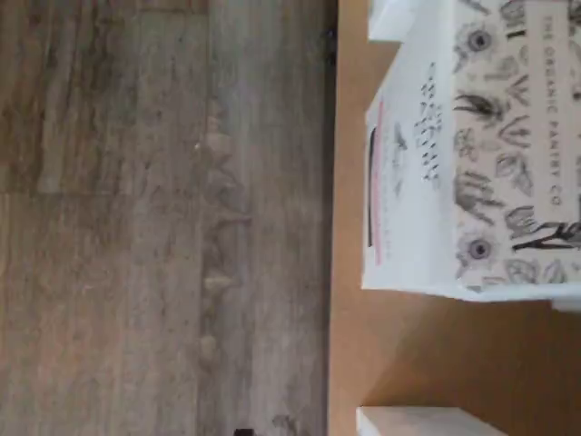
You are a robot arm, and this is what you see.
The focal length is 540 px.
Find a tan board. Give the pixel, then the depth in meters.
(x=349, y=273), 0.362 meters
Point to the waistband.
The camera can't see the waistband from here.
